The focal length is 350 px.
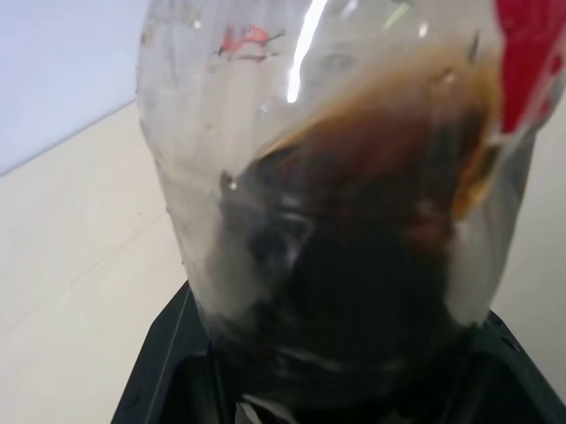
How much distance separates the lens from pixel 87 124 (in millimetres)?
518

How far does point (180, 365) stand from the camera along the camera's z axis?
6.2 cm

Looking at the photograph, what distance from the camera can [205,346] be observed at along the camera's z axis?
0.07m

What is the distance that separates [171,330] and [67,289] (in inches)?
7.29

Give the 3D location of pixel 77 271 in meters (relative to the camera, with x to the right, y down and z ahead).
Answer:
(-0.134, 0.038, 0.226)

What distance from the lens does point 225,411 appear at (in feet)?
0.21

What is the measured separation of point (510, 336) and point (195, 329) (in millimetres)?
65

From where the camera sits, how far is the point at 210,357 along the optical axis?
0.07 m

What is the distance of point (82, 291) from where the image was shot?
20.9 cm

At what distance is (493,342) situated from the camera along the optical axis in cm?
7.1

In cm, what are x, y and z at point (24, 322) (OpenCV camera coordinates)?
(-15.2, 6.4, 20.2)

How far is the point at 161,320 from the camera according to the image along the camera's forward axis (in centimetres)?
7.2

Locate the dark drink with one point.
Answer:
(354, 291)

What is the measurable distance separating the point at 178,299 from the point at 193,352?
0.02 m
